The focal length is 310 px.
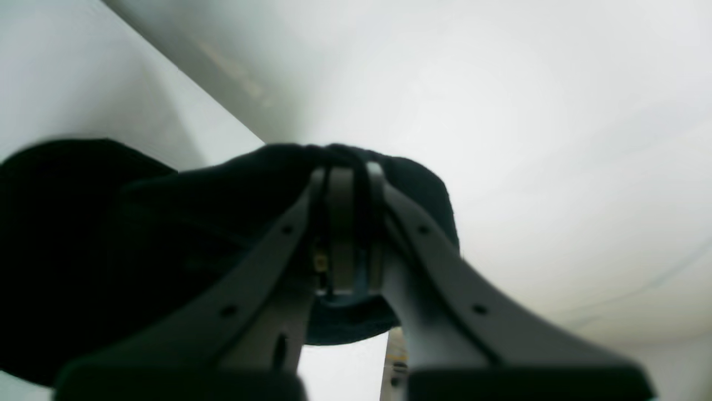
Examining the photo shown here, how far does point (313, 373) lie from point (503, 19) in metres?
0.630

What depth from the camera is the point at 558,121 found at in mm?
530

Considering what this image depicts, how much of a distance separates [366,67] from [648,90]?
446mm

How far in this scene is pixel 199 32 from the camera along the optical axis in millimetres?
507

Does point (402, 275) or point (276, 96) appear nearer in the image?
point (402, 275)

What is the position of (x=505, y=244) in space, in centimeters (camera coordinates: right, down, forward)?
(37.9, 11.1, 77.1)

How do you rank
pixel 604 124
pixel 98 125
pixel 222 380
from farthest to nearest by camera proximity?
pixel 604 124, pixel 98 125, pixel 222 380

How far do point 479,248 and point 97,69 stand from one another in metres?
0.831

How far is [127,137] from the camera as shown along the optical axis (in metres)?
0.396

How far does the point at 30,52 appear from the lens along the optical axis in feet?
1.118

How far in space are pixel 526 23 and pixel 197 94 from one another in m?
0.519

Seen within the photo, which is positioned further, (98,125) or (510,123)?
(510,123)

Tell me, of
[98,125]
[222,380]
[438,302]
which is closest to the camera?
[222,380]

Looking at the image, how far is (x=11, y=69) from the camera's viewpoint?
12.73 inches

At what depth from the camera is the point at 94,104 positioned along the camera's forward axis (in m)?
0.378

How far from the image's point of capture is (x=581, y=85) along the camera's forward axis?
0.483 meters

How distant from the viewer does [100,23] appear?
41.4cm

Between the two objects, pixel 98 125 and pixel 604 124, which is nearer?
pixel 98 125

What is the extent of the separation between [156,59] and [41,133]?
0.201 meters

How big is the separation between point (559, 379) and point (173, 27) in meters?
0.646

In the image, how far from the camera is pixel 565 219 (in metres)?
0.677

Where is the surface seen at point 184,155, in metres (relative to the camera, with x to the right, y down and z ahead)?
(-0.254, -0.067, 0.450)

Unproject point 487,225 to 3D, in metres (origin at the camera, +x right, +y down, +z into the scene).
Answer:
(0.318, 0.059, 0.737)
